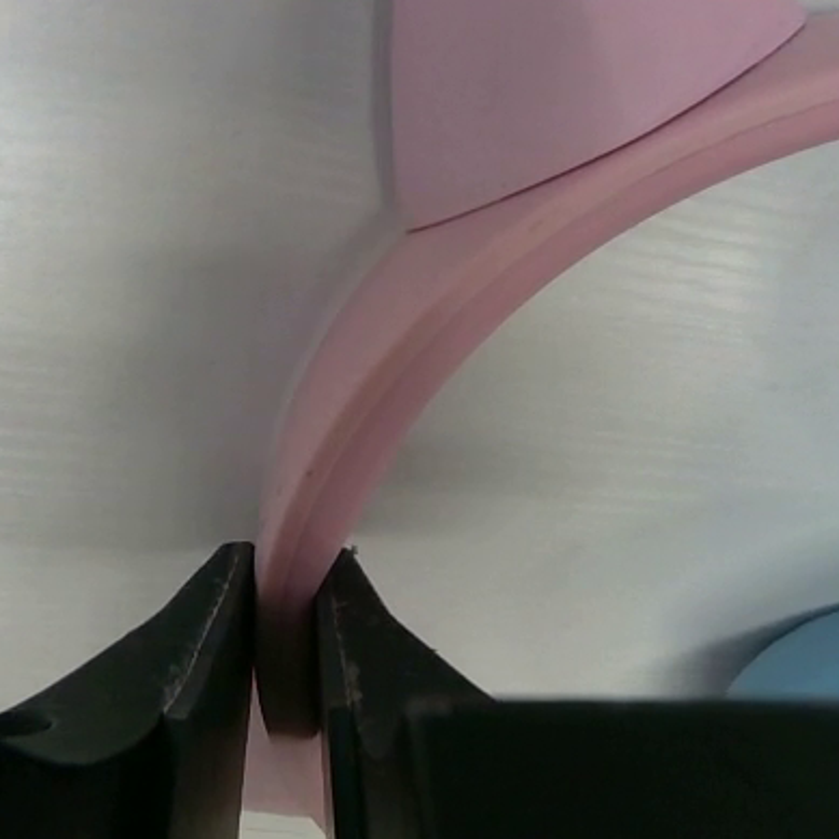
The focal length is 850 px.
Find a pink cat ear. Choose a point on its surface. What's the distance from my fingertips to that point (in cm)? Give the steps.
Where the fingertips would meet: pixel (288, 560), depth ≈ 14.9 cm
Pink cat ear: pixel (546, 50), depth ≈ 9.4 cm
Forward = object depth - fingertip depth = 9.4 - 14.9 = -5.5 cm
Right of the fingertips ≈ 3.1 cm
Down from the fingertips ≈ -6.3 cm
Distance = sqrt(forward^2 + right^2 + down^2) = sqrt((-5.5)^2 + 3.1^2 + (-6.3)^2) = 8.9 cm
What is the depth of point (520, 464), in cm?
15.4
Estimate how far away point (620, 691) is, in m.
0.199
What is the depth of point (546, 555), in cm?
16.9
